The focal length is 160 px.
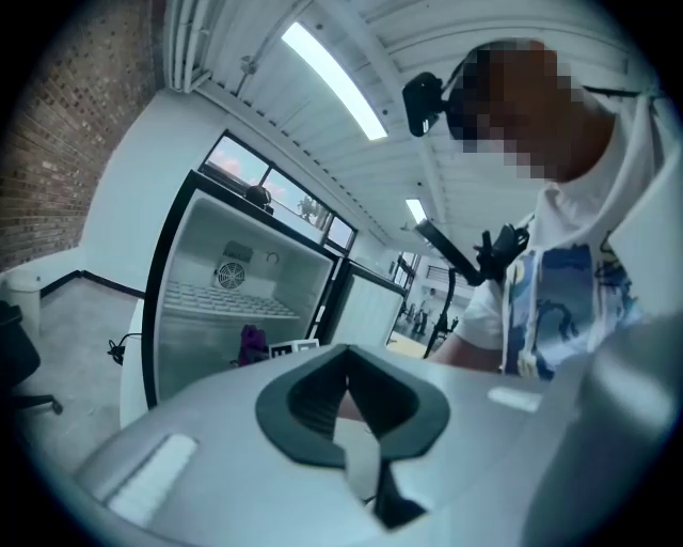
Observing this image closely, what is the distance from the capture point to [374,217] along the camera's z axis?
3.673 meters

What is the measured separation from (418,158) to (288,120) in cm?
174.1

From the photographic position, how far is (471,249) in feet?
9.528

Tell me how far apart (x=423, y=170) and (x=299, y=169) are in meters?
1.918

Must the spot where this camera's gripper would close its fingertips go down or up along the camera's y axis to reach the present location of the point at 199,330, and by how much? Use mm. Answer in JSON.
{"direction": "down", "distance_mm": 139}

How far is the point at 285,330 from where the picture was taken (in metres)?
0.468

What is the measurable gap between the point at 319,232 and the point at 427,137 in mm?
2573

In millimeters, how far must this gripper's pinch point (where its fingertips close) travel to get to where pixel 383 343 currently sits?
611

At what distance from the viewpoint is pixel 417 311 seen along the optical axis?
3.938 meters

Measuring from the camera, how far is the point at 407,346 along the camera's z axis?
1.498 metres

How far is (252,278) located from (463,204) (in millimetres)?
2693

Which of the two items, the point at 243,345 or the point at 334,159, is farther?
the point at 334,159

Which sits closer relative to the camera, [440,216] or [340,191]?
[440,216]

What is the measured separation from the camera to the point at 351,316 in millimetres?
463

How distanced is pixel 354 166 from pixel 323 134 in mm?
663

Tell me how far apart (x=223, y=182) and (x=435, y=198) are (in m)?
2.979

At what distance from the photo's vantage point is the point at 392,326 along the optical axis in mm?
642

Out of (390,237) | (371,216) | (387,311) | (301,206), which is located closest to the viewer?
(387,311)

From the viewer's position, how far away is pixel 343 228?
378.5cm

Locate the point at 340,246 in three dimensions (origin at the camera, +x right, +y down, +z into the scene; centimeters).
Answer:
(-5.8, -48.7, 385.4)

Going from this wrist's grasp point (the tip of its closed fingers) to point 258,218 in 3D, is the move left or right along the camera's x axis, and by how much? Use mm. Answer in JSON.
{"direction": "left", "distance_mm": 152}

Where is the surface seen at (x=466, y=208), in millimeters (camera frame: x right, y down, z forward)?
(1858, -865, 1995)

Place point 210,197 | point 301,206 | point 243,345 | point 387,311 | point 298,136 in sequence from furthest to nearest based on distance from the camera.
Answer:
point 301,206
point 298,136
point 387,311
point 243,345
point 210,197

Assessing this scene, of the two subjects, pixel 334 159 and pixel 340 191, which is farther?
pixel 340 191

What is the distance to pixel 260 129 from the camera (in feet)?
5.553

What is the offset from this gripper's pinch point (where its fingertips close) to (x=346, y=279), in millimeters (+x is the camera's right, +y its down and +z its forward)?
(0, -19, 315)

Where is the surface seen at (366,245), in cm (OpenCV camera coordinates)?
(60.7, -55.5, 414.8)
